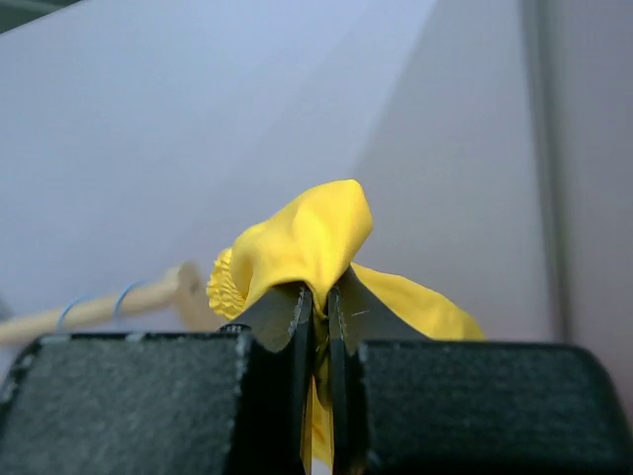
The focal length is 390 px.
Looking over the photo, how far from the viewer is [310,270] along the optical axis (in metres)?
0.118

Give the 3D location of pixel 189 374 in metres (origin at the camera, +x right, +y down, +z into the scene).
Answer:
(-0.012, 0.014, 0.034)

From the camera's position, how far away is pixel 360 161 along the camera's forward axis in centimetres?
68.4

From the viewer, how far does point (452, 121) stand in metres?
0.659

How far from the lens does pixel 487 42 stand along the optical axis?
0.612 metres

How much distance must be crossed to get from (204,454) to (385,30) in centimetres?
65.4

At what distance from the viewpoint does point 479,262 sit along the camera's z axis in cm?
75.4

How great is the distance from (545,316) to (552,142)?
35.8 cm

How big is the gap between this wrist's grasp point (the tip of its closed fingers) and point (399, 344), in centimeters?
11.3

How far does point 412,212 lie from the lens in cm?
71.8

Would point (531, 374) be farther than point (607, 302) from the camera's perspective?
No

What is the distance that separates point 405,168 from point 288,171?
0.208 metres

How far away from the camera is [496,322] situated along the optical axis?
0.797 meters

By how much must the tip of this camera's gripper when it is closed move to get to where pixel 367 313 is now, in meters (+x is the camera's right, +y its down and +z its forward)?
(0.013, 0.007, -0.052)

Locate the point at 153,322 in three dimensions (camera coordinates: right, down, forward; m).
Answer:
(-0.165, 0.102, 0.382)

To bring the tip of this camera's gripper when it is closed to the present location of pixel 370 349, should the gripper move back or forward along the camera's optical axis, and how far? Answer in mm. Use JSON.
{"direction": "back", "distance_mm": 112}

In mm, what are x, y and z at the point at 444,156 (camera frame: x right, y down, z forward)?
(214, -107, 681)

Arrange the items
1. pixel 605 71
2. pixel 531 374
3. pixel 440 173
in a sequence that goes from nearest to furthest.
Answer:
pixel 531 374
pixel 605 71
pixel 440 173

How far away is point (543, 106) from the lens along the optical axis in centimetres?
63.9

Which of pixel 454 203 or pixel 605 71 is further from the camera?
pixel 454 203

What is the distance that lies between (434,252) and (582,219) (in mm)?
248

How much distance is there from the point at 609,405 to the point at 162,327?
39.9 centimetres

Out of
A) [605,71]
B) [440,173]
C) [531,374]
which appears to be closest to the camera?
[531,374]

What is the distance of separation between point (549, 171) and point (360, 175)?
1.079ft

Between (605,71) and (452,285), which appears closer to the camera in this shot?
(605,71)

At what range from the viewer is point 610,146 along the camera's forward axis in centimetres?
53.4

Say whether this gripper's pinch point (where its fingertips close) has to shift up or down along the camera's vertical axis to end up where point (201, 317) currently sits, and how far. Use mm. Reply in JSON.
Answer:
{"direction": "down", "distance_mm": 81}
